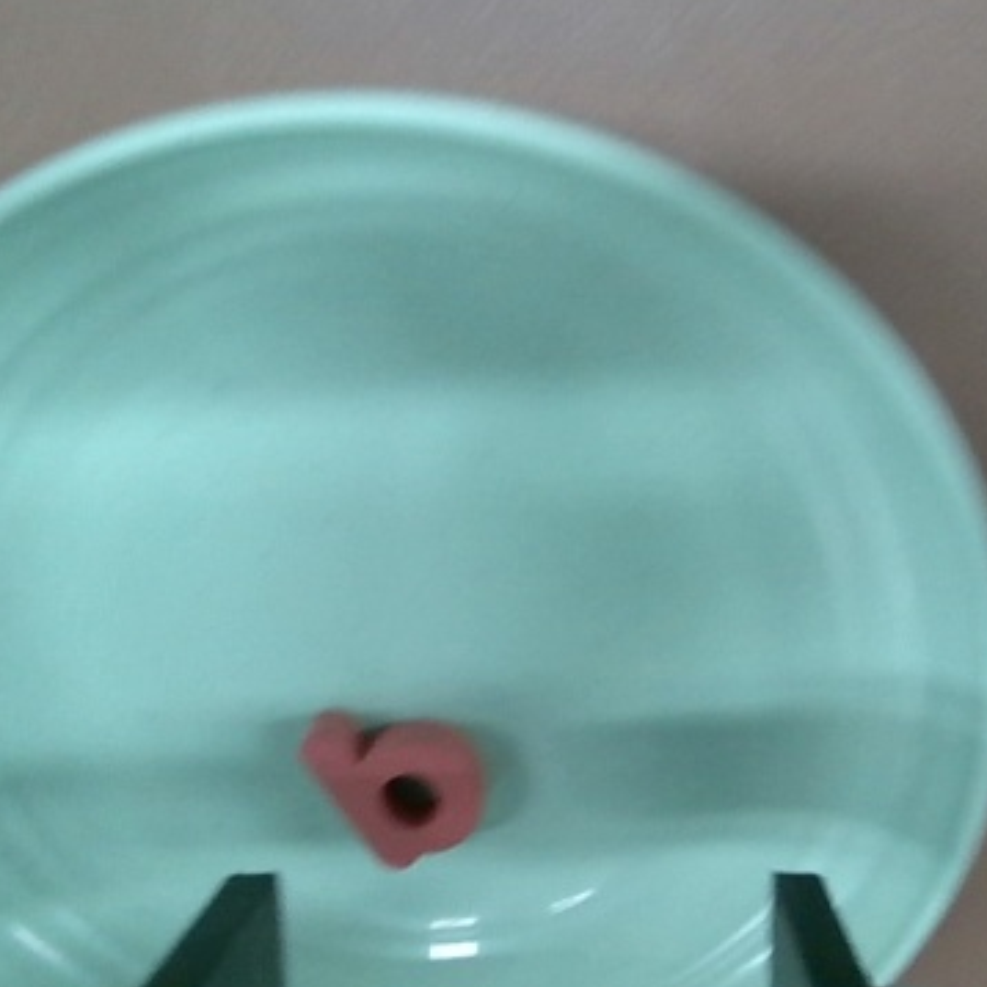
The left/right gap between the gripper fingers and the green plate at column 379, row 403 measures 0.024 m to the left.
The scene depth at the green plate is 0.173 m.
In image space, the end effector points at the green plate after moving up.
